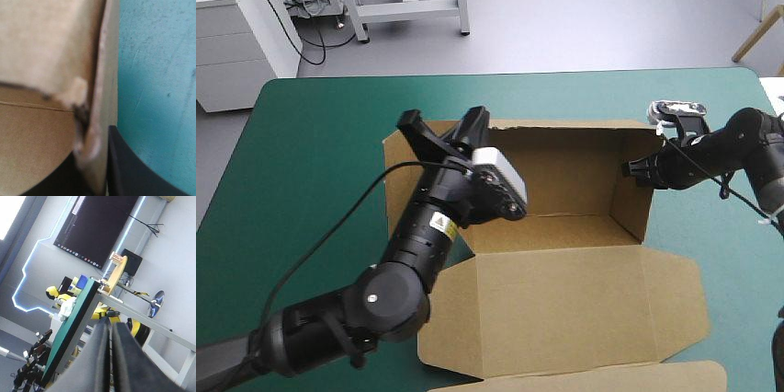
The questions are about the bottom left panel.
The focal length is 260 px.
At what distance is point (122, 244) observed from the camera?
5.707 meters

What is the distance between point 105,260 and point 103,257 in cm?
6.9

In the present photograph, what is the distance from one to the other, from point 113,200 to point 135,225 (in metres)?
0.722

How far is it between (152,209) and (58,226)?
2.112 m

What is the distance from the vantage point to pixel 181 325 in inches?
104.88

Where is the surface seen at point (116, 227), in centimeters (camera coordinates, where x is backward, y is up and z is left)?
(-566.2, 144.8, -40.7)

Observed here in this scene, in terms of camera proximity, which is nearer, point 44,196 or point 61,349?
point 61,349

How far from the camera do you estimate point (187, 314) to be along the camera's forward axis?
8.667 ft

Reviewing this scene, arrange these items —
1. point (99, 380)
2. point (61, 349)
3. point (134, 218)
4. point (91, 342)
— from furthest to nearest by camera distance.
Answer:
point (134, 218), point (61, 349), point (91, 342), point (99, 380)

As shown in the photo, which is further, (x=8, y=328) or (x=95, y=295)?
(x=8, y=328)

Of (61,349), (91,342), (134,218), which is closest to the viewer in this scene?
(91,342)

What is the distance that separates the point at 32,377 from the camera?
7.489 feet

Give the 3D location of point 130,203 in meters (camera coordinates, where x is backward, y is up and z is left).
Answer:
(-5.565, 1.965, -0.703)

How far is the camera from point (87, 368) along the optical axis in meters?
0.082

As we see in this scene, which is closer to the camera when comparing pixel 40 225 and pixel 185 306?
pixel 185 306

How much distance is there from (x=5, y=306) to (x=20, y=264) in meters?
1.050

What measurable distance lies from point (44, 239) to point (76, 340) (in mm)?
4217

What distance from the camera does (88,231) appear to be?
225.76 inches

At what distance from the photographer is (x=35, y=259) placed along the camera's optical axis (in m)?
5.969

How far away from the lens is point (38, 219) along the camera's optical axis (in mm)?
5845

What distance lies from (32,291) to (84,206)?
2249 mm

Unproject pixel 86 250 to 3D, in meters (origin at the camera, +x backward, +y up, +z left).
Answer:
(-5.795, 0.972, 0.249)

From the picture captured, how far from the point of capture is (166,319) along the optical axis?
3.086 metres
